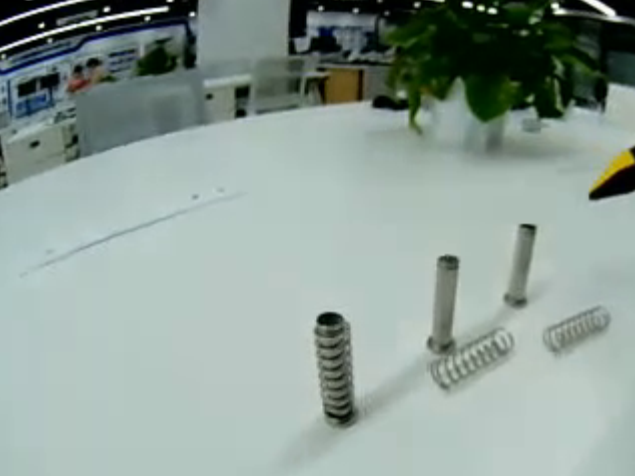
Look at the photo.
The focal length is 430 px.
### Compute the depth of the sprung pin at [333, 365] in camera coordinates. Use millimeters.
Its depth is about 178 mm.

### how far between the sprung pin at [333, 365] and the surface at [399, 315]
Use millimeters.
107 mm or so.

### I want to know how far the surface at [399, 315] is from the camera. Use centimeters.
Somewhere near 27.3 cm.

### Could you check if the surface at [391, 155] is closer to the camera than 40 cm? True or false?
false

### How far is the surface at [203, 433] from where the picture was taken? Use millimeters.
Looks like 196 mm.

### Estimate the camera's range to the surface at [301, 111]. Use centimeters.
It's about 115.8 cm away.

